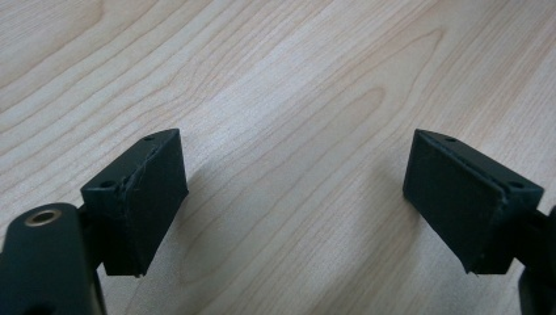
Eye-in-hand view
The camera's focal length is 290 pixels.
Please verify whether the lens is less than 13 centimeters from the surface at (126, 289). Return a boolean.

True

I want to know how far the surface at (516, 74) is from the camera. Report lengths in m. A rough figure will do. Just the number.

0.13

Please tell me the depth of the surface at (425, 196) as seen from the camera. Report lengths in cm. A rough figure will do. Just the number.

9

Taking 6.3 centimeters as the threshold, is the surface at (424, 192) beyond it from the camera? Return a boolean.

True

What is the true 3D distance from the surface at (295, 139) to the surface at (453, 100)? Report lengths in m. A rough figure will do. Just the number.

0.07

